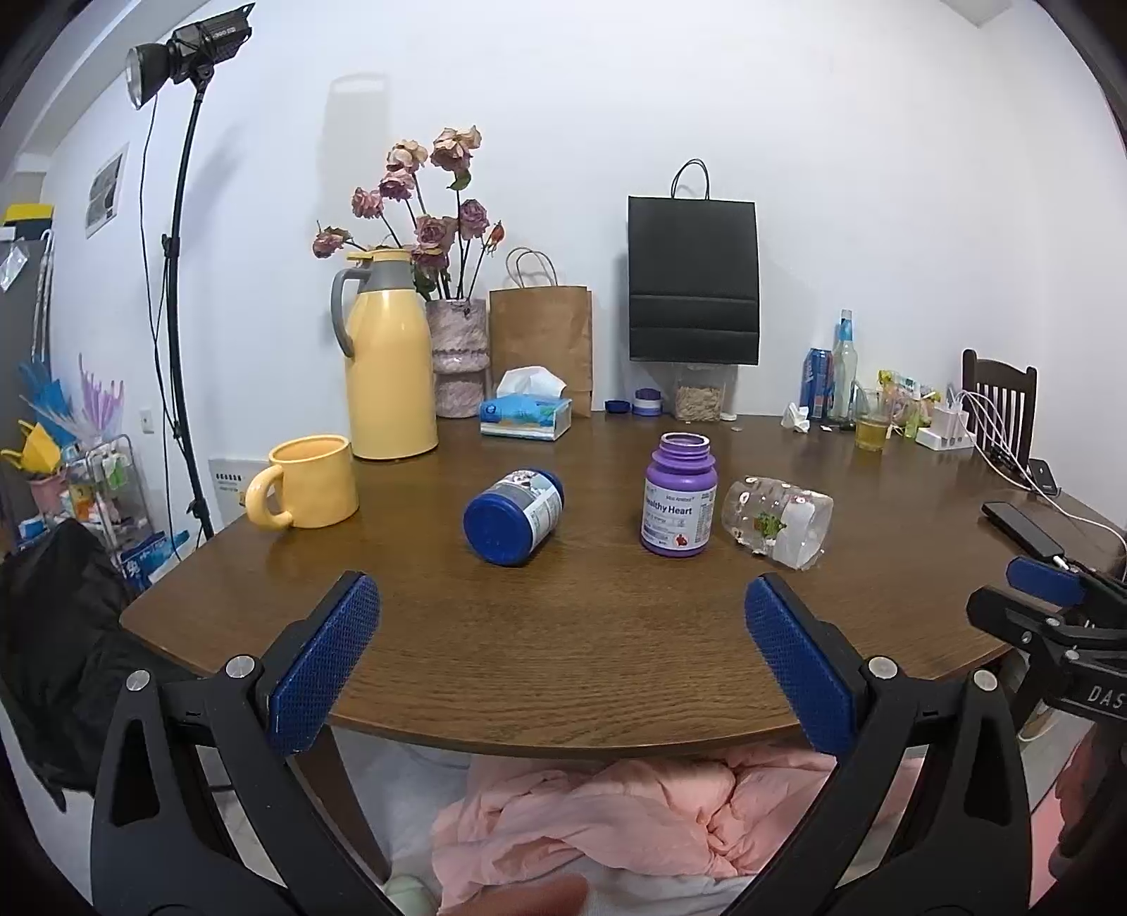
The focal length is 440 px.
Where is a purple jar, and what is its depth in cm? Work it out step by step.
Position in the image: (678, 504)
Edge pixels: (644, 491), (715, 497)
Apparent size = sqrt((715 - 644)^2 + (497 - 491)^2) = 71 px
Physical size: about 6.1 cm
Distance from the camera = focal length * physical size / apparent size = 440 * 6.1 / 71 = 37.8 cm
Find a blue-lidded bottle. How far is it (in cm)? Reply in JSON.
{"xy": [506, 520], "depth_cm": 33.7}
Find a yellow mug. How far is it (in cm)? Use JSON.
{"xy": [310, 478], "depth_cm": 38.6}
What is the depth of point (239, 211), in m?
0.831
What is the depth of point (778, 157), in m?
0.742
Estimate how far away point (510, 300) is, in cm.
85.4
